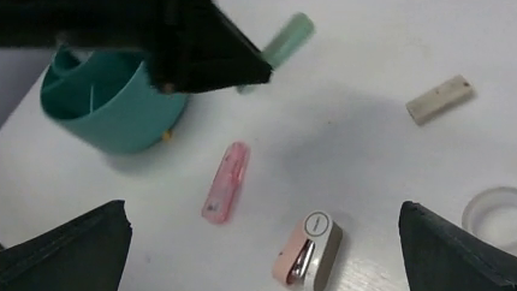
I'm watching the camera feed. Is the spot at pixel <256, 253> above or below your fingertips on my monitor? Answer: below
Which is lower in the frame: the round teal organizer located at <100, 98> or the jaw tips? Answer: the jaw tips
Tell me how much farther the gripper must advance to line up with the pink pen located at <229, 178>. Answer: 196 mm
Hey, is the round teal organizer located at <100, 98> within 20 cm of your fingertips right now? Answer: nope
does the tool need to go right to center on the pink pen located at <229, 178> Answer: nope
